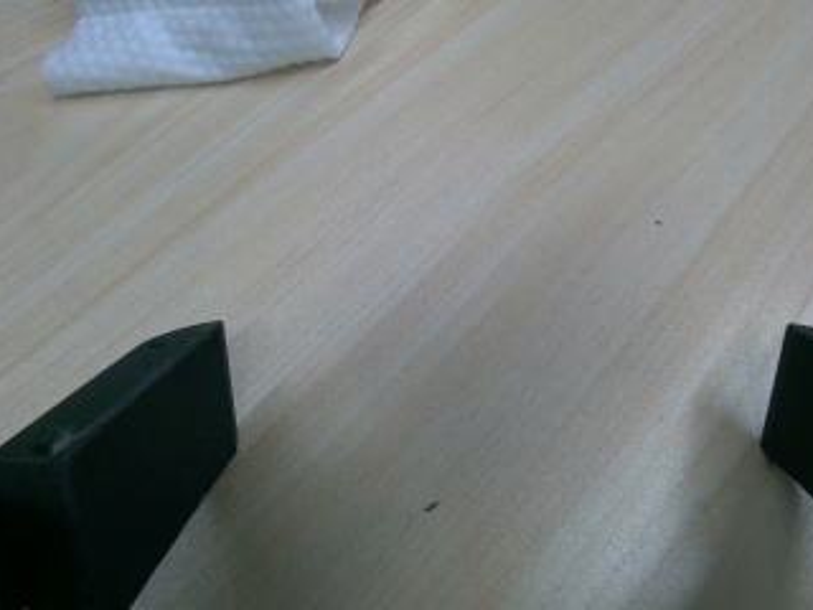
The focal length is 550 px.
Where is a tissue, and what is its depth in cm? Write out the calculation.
Position in the image: (196, 39)
Edges: (57, 48), (346, 48)
Size in the image = 346 - 57 = 289 px
True size ≈ 6.9 cm
Depth = focal length × true size / size in the image = 550 × 6.9 / 289 = 13.1 cm
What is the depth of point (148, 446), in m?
0.065
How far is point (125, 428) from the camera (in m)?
0.061
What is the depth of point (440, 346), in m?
0.107
